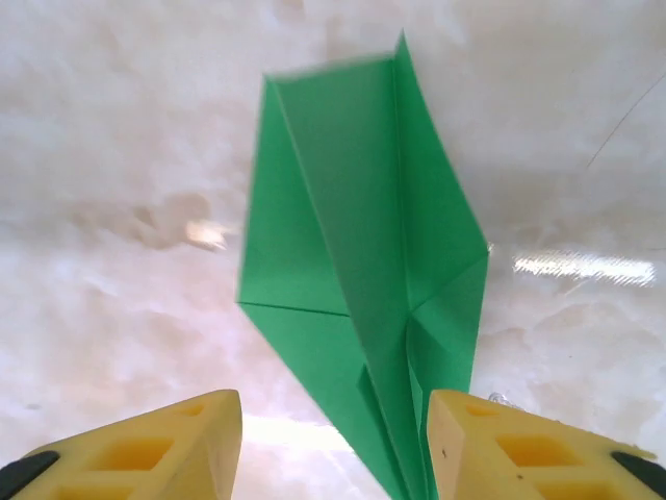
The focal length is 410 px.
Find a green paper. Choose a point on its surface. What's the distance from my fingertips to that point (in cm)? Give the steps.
Where the fingertips would meet: pixel (336, 409), depth ≈ 9.3 cm
Green paper: pixel (325, 278), depth ≈ 17.2 cm
Ahead = object depth − fingertip depth = 17.2 − 9.3 = 7.9 cm
Right of the fingertips ≈ -0.4 cm
Down from the fingertips ≈ -2.5 cm
Straight-line distance = √(ahead² + right² + down²) = √(7.9² + (-0.4)² + (-2.5)²) = 8.3 cm
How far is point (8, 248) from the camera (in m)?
0.208
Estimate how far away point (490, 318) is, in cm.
16.3
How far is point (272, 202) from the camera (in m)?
0.178
